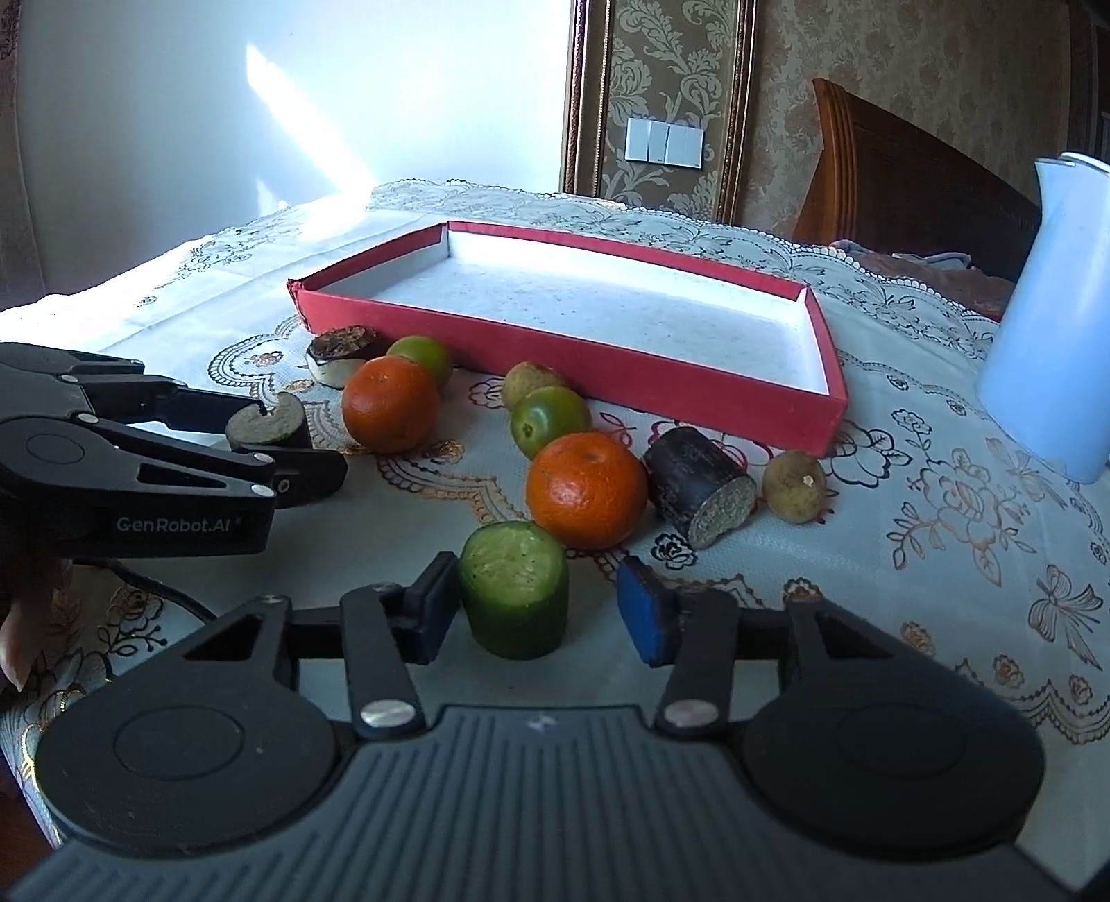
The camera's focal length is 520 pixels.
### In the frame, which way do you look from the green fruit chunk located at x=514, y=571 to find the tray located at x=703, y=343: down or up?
up

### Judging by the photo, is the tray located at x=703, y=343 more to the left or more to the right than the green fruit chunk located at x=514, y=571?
right

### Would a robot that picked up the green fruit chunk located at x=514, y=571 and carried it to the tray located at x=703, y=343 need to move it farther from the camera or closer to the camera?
farther

